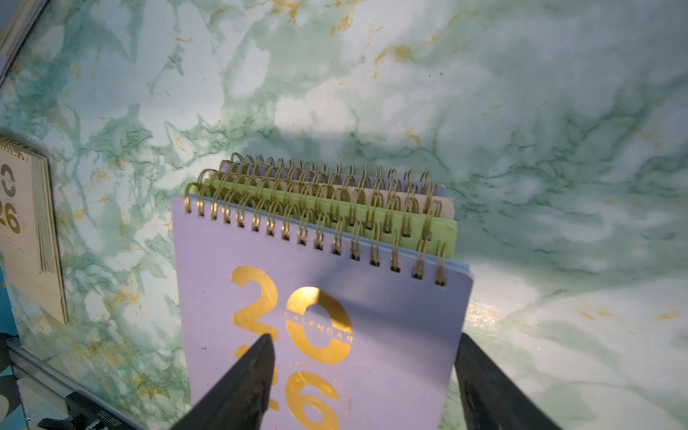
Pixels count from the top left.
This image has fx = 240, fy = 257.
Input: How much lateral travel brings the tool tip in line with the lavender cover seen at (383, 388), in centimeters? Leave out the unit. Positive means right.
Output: 1.1
